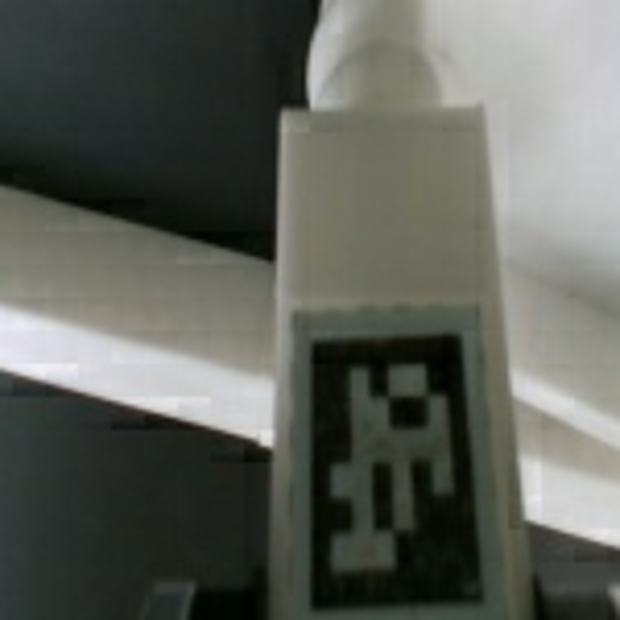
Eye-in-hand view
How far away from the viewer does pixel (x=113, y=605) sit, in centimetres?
~36.6 cm
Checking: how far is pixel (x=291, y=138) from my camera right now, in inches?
~3.7 in
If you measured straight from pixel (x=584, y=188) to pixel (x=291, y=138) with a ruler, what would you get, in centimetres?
~13.2 cm
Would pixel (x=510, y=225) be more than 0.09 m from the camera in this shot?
Yes
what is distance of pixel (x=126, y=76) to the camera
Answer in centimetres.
~20.8 cm
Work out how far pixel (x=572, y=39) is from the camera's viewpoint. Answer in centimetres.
~17.3 cm
